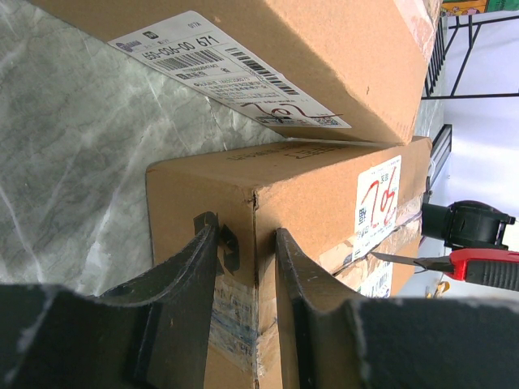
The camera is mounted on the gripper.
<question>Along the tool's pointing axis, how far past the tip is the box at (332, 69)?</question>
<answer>0.046 metres</answer>
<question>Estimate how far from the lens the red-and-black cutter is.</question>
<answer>0.195 metres</answer>
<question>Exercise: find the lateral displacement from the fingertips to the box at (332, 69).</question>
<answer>0.037 metres to the right</answer>
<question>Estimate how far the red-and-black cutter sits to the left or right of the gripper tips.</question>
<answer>0.146 metres to the right</answer>
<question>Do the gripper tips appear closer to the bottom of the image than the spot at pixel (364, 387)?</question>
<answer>no</answer>
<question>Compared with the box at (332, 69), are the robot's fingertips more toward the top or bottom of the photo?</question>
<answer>bottom</answer>
